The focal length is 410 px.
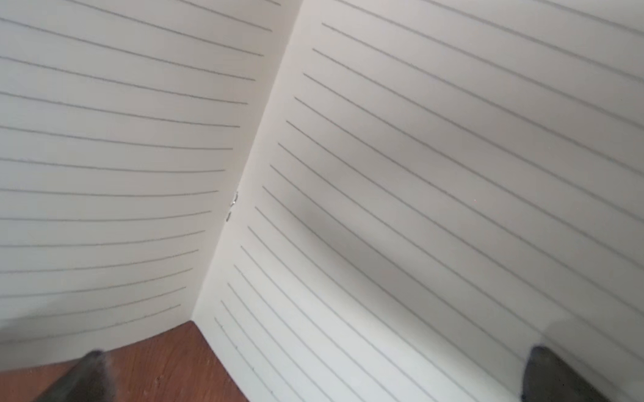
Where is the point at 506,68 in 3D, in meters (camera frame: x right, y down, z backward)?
(0.044, -0.030, -0.094)

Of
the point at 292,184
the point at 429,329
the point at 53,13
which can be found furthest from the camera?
the point at 292,184

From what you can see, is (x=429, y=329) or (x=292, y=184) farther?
(x=292, y=184)

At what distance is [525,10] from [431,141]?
0.119 ft

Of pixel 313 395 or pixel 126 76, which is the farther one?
pixel 313 395

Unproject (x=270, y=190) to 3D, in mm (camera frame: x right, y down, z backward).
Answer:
(-18, -4, -144)

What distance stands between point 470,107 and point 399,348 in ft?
0.215

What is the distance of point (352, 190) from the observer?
124mm

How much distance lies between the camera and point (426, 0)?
0.103m

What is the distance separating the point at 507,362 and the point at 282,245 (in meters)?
0.073

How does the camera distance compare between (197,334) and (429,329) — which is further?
(197,334)

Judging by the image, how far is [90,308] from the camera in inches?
5.58

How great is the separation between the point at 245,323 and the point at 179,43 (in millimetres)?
96

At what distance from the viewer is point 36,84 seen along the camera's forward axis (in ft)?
0.327

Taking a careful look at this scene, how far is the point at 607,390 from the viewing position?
3.69 inches

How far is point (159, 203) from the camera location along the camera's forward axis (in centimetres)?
13.5

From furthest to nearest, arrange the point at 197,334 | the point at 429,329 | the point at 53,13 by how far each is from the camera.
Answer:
the point at 197,334
the point at 429,329
the point at 53,13

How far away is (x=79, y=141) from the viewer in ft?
0.367

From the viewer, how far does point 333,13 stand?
0.396 ft

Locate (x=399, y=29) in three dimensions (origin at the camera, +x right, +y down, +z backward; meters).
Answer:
(0.021, -0.044, -0.108)

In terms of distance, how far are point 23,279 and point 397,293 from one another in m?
0.108

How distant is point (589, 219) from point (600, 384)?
0.109ft

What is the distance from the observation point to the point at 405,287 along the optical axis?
4.66 inches
